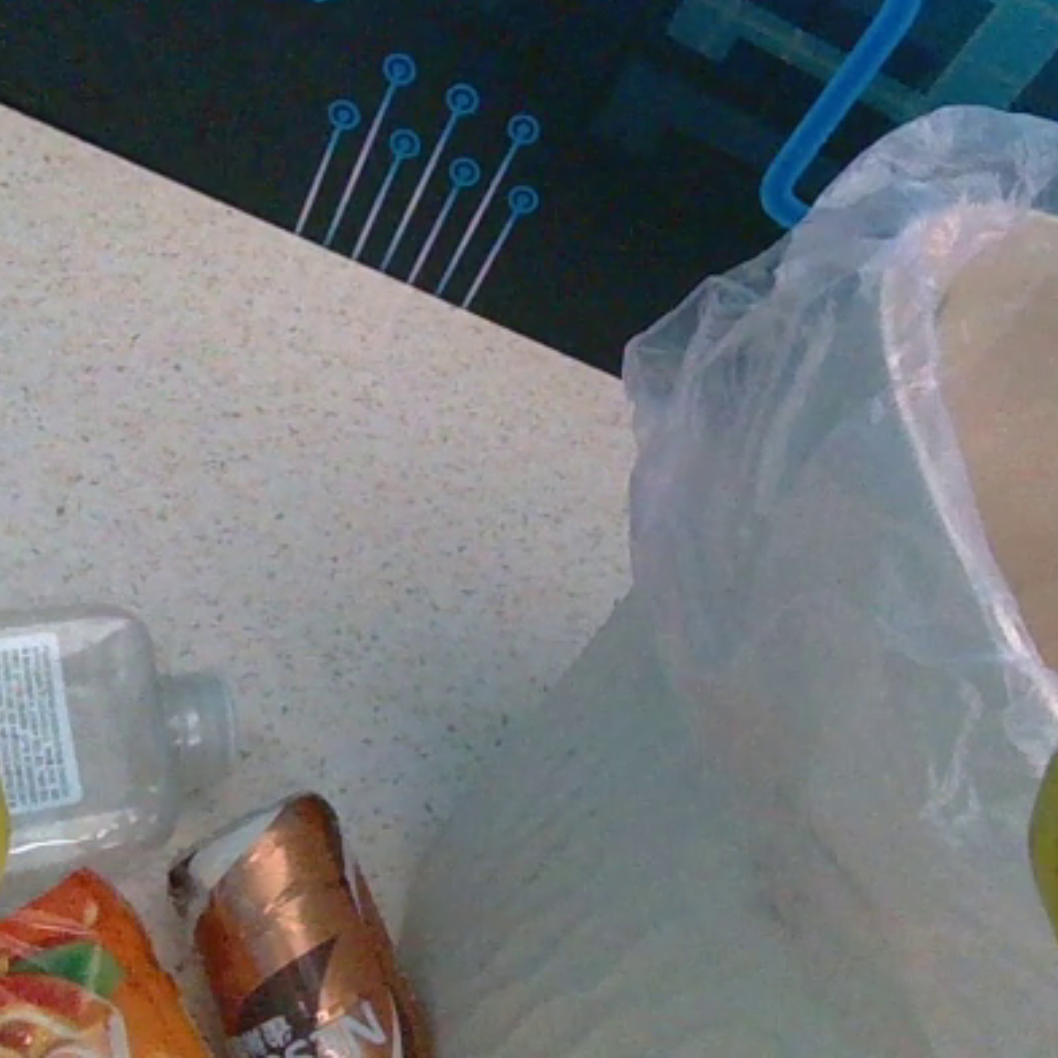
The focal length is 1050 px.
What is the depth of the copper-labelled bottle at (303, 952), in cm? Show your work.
Actual size: about 5.4 cm
Endpoints: (211, 993), (381, 918)
Size in pixels = sqrt((381 - 211)^2 + (993 - 918)^2) = 186 px
Distance = focal length * actual size / size in pixels = 1050 * 5.4 / 186 = 30.5 cm
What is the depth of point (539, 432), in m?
0.604
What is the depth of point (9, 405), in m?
0.463
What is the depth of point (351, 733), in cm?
42.8
